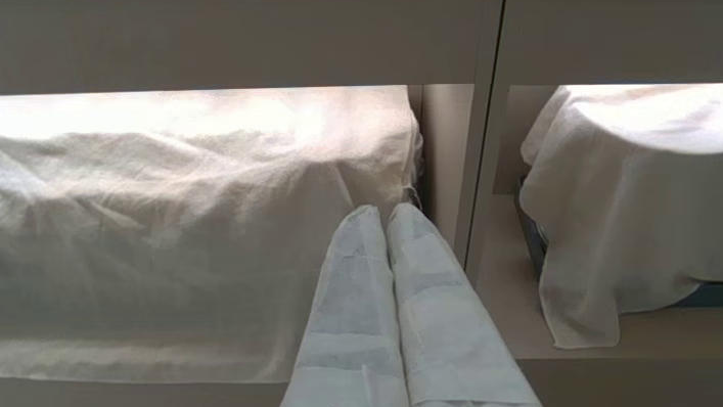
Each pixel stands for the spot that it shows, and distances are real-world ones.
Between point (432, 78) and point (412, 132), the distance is 262 mm.
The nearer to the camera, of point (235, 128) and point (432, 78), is point (432, 78).
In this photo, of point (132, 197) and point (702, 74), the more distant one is point (132, 197).
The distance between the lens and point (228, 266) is 835 mm.
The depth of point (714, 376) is 889 mm.
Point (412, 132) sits 863 mm from the camera.
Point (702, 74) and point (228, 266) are 554 mm apart.
